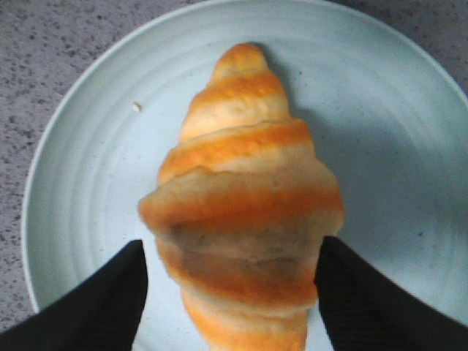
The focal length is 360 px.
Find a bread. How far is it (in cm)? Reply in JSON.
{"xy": [244, 204], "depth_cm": 12.6}
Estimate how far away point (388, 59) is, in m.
0.149
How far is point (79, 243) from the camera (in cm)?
17.6
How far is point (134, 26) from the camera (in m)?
0.178
